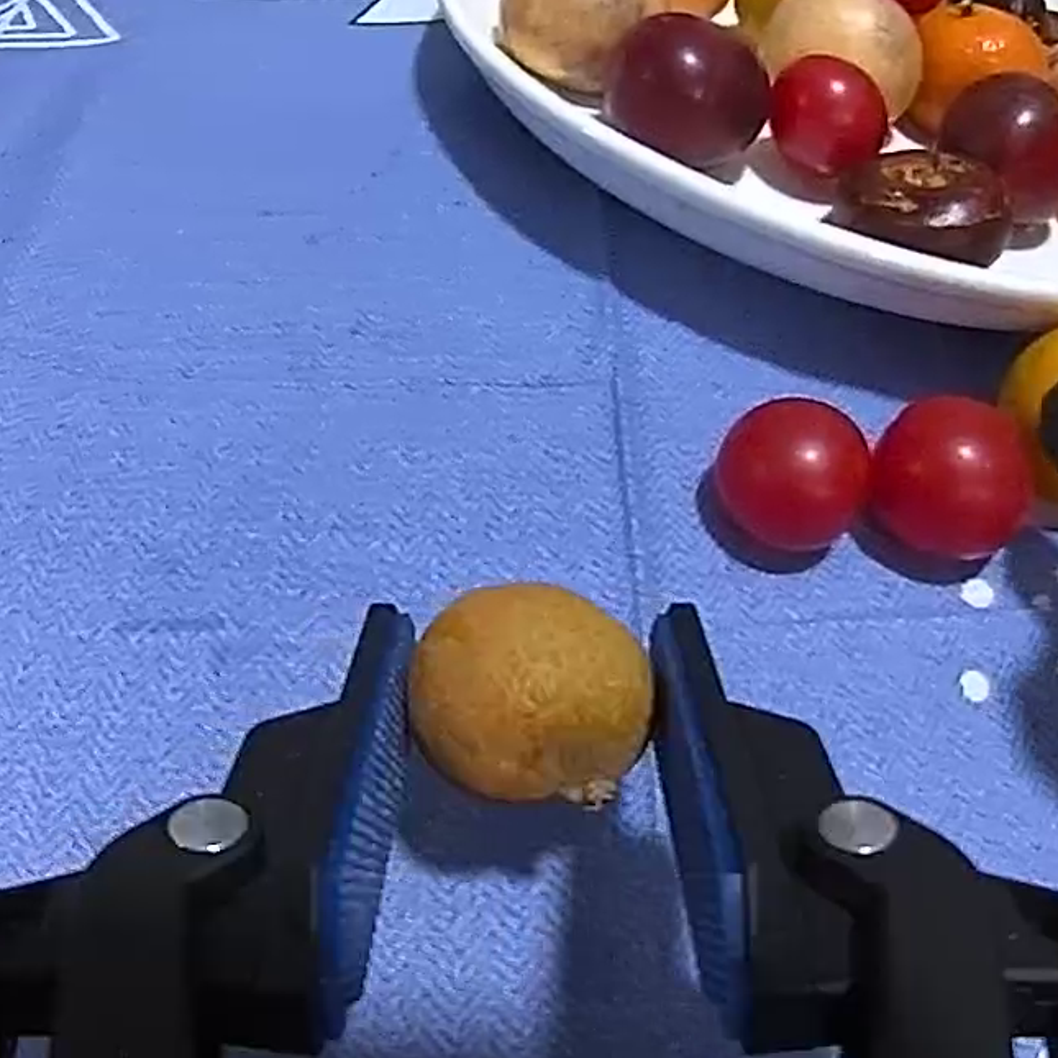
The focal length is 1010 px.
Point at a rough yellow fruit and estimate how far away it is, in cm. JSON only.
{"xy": [532, 691], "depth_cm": 10.4}
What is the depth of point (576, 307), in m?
0.22
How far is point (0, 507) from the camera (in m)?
0.17
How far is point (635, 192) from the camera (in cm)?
20.9
